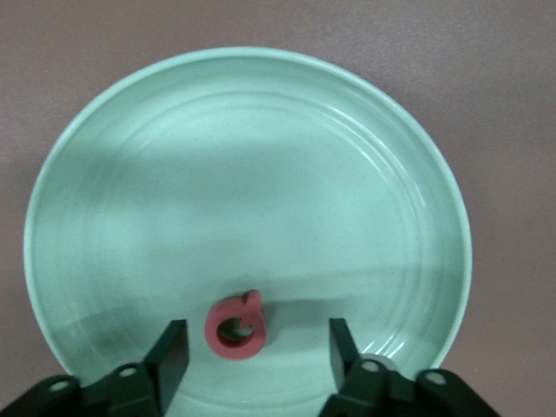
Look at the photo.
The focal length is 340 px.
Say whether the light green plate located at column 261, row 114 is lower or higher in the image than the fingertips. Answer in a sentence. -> In the image, the light green plate located at column 261, row 114 appears higher than the fingertips.
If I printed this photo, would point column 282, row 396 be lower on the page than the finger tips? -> Yes.
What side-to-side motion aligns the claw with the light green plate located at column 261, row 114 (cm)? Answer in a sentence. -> That's 0.2cm to the right.
